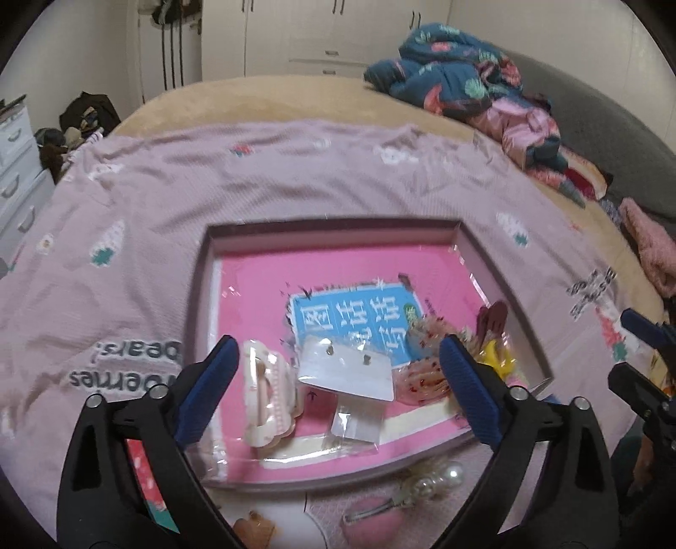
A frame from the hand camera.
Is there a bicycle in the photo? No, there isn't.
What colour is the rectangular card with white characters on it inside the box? Light blue
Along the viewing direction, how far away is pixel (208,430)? 145mm.
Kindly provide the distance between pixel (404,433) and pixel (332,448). 57mm.
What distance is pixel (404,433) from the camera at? 166mm.
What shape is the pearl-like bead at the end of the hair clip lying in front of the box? Round
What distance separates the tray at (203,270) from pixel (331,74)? 2554mm.
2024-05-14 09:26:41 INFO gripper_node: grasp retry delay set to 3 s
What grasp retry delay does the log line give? The grasp retry delay is 3 s.
